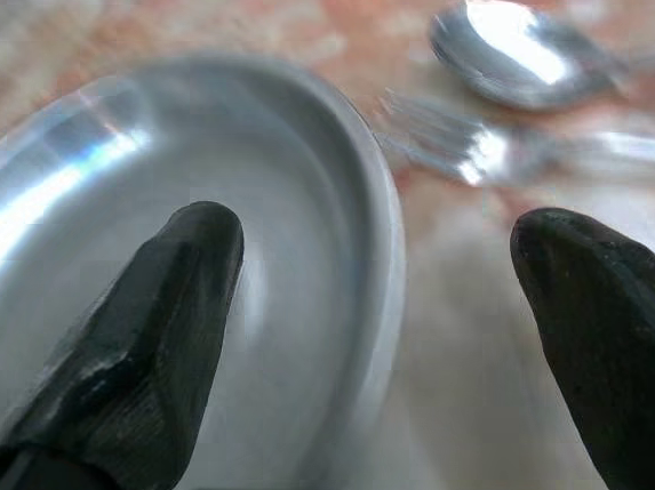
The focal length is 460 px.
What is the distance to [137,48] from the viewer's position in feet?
0.862

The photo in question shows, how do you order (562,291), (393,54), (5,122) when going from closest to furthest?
(562,291)
(393,54)
(5,122)

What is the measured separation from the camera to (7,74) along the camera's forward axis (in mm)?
314

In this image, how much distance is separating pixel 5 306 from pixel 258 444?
0.121 meters

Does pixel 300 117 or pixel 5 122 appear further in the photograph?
pixel 5 122

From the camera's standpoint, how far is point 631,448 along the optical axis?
64mm

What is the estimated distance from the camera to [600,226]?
0.261 feet

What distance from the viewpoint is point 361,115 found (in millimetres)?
147

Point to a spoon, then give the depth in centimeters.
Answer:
[513, 53], 13.4 centimeters

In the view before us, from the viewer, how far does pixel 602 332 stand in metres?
0.069

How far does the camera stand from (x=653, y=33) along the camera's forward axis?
0.449 ft

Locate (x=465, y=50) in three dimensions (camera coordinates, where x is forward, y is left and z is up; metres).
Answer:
(0.137, -0.042, 0.059)

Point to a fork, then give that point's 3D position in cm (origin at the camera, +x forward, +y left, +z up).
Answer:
(473,151), at (13.5, -4.3, 2.8)

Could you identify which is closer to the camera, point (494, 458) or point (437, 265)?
point (494, 458)

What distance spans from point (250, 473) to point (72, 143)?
146mm

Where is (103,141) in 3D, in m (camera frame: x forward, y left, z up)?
(0.185, 0.091, 0.042)

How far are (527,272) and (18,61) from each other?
14.49 inches

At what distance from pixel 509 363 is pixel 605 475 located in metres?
0.033

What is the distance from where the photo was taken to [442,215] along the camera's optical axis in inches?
5.05
